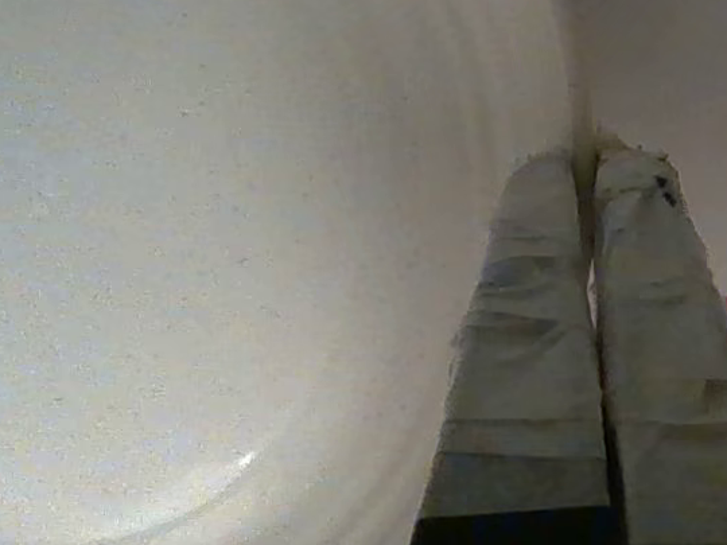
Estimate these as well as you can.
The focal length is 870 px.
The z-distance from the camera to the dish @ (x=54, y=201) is 18.2 cm.
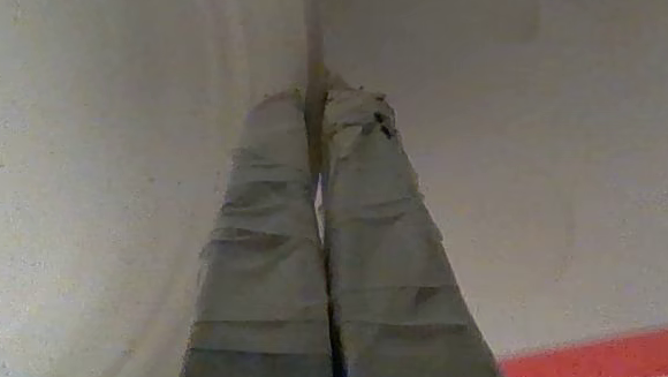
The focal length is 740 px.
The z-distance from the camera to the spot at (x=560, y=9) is 16.4 cm.
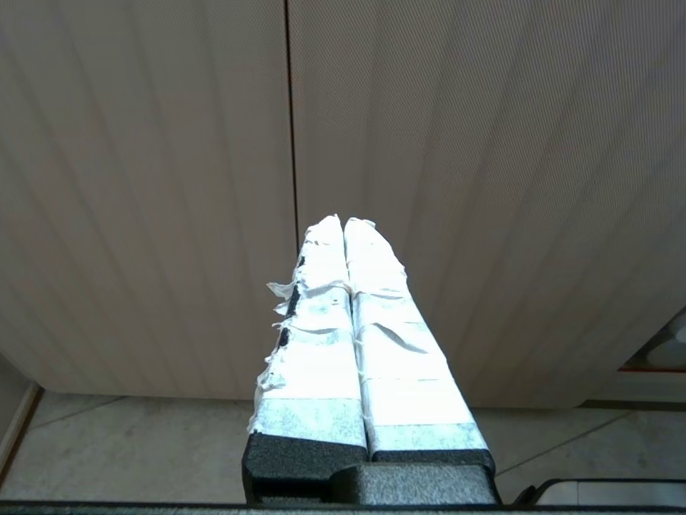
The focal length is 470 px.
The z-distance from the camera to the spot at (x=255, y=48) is 29.7 cm.
